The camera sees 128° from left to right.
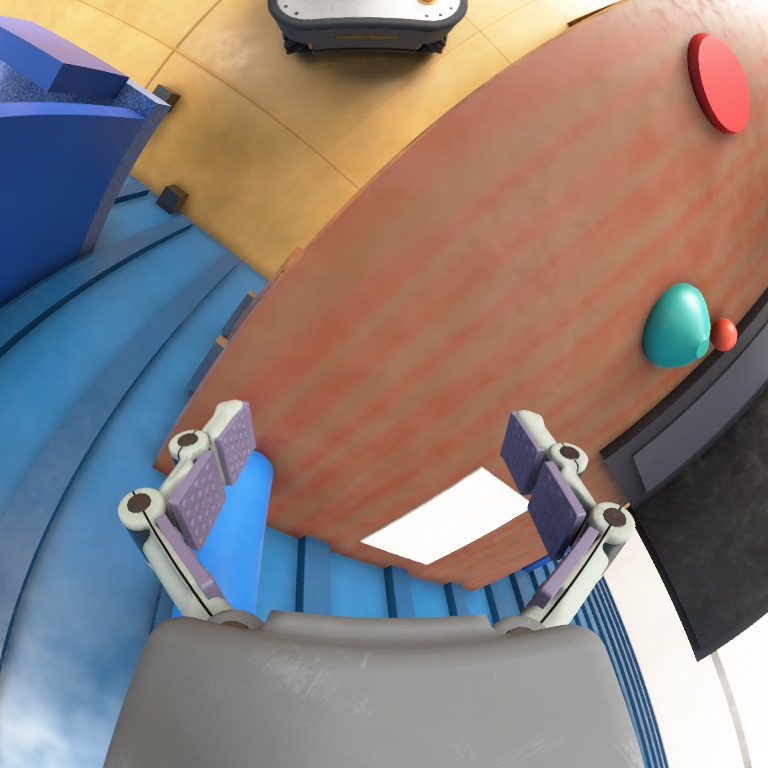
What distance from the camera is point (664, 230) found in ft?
0.787

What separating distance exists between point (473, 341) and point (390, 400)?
0.316 feet

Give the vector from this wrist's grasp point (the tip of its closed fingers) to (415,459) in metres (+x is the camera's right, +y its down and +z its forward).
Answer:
(0.038, 0.067, 0.246)

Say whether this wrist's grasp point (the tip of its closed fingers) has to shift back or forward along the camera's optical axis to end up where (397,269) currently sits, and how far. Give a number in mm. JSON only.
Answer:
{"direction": "forward", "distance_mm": 117}

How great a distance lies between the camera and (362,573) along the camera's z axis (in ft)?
1.690

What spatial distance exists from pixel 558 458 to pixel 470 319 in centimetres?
20.1

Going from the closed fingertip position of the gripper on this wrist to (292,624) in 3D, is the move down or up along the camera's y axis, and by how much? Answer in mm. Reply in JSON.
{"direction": "down", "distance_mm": 21}

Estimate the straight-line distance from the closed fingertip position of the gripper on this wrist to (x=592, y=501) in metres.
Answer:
0.085

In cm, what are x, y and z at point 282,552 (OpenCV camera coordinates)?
(-14.4, 23.9, 43.4)

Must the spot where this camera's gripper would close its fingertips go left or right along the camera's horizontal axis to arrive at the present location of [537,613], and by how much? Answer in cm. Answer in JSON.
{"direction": "right", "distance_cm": 3.7}

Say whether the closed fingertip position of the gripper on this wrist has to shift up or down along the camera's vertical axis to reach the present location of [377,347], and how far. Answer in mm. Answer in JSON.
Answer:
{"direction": "up", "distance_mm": 50}

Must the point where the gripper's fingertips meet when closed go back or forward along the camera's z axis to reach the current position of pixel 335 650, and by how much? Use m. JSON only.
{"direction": "back", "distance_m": 0.100}

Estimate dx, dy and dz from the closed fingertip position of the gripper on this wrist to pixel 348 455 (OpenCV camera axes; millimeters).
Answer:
(-37, 60, 232)

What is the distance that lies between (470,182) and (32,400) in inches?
20.31

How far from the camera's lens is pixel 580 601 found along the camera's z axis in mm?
63

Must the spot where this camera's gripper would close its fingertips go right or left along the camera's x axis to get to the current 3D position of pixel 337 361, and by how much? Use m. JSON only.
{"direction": "left", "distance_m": 0.039}

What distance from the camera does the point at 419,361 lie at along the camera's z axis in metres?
0.308

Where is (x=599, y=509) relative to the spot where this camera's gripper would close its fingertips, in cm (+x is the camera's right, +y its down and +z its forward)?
(6.3, 1.7, -5.8)

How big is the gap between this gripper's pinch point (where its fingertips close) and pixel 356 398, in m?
0.189

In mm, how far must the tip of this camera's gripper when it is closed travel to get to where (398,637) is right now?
97
